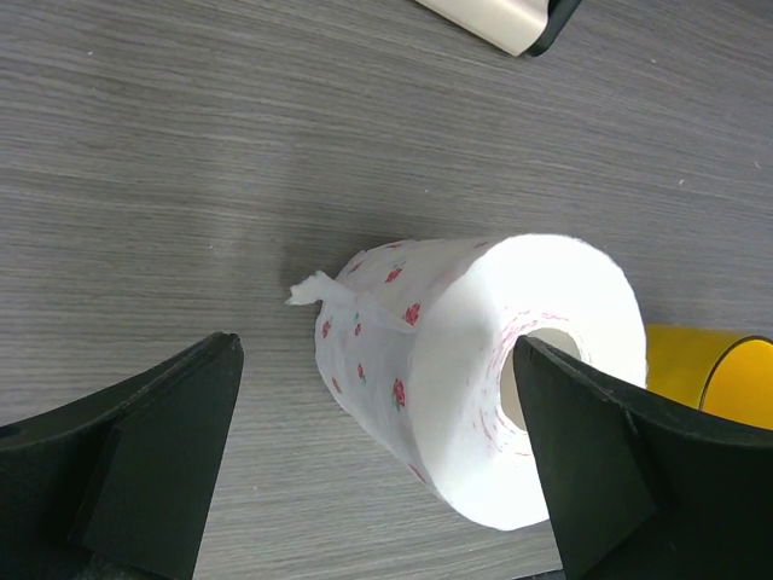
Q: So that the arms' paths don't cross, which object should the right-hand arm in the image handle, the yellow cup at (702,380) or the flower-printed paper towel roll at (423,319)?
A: the yellow cup
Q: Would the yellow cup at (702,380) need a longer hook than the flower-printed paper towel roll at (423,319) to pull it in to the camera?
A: yes
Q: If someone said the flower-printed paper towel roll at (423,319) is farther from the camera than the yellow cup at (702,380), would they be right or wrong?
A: wrong
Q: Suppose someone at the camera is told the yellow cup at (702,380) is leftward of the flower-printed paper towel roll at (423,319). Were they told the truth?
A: no
